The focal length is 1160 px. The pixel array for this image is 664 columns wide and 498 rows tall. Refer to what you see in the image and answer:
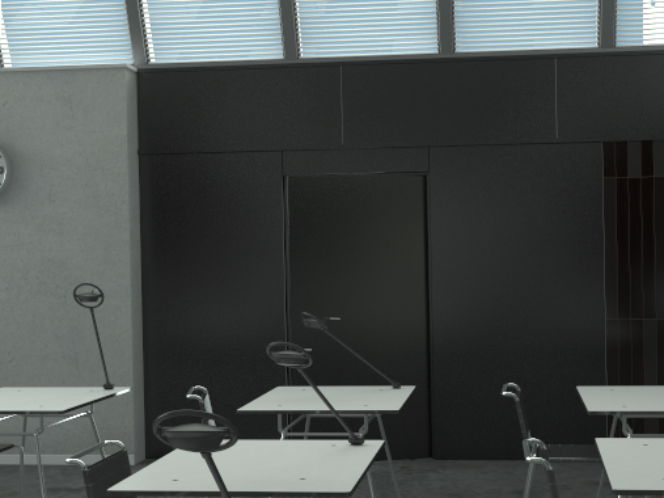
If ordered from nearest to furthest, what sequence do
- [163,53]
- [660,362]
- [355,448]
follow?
1. [355,448]
2. [660,362]
3. [163,53]

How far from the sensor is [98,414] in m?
7.42

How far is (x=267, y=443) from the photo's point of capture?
4.06 m

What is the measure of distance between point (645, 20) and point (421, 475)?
309 centimetres

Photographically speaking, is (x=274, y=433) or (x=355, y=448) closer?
(x=355, y=448)

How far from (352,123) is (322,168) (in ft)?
1.12

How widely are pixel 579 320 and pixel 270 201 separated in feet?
6.87

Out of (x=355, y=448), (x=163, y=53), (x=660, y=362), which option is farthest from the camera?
(x=163, y=53)

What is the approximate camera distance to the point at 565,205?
7.17 meters

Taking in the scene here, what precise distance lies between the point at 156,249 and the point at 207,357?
2.53 feet

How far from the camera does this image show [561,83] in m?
7.18

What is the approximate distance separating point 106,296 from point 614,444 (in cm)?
427

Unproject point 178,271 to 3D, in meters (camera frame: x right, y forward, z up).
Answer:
(-0.99, 7.55, -0.15)

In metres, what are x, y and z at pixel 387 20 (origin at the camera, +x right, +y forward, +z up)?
(0.35, 7.32, 1.44)

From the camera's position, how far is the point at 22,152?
749cm

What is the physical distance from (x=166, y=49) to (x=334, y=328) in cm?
211

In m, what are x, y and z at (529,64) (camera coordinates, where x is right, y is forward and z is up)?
(1.23, 7.21, 1.15)

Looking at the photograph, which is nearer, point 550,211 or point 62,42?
point 550,211

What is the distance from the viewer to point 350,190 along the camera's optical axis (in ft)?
23.9

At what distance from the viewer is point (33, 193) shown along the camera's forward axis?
747 cm

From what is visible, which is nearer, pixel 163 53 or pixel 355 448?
pixel 355 448

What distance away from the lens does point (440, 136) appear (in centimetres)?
728

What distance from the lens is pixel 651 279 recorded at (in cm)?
707
